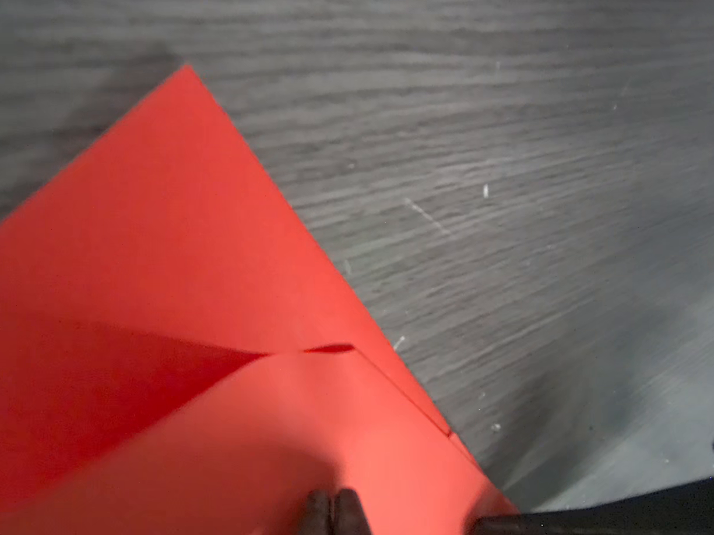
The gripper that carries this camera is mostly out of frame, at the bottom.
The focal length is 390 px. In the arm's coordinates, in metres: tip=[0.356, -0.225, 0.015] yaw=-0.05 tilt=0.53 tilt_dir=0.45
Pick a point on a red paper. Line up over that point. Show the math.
Red paper: pixel (37, 478)
Spot straight below the gripper: (322, 513)
Error right in the picture ≈ -0.053 m
Error up in the picture ≈ 0.028 m
Picture right, in the arm's axes = (cos(yaw), sin(yaw)) = (cos(-0.05), sin(-0.05)) = (0.999, -0.050)
Picture up, in the arm's axes = (-sin(yaw), cos(yaw)) = (0.050, 0.999)
Move = error right × picture right + error up × picture up = -0.053 × (0.999, -0.050) + 0.028 × (0.050, 0.999) = (-0.052, 0.031) m
Goal = tip + move = (0.356, -0.225) + (-0.052, 0.031) = (0.304, -0.194) m
Length of the move = √((-0.052)² + 0.031²) = 0.061 m
Lined up before moving (within 0.02 m)? 0.061 ≥ 0.02, so no
